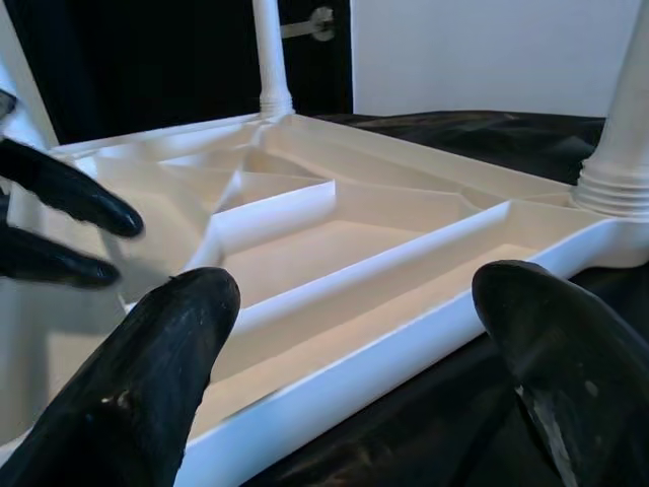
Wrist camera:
What's the distance from my viewpoint to the surface at (251, 206)? Answer in a sentence. It's 0.289 metres away.
Which of the surface at (628, 175) and the surface at (558, 323) is at the greater distance from the camera? Answer in a sentence. The surface at (628, 175) is the more distant one.
Using depth, how far is the surface at (589, 319) from the surface at (558, 323)? Tell me briefly. roughly 0.005 metres
The surface at (589, 319) and the surface at (240, 156): which of them is farther from the lens? Answer in a sentence. That's the surface at (240, 156).
I want to know how far the surface at (214, 346) is from the camera. Answer in a sentence. That's 0.087 metres.
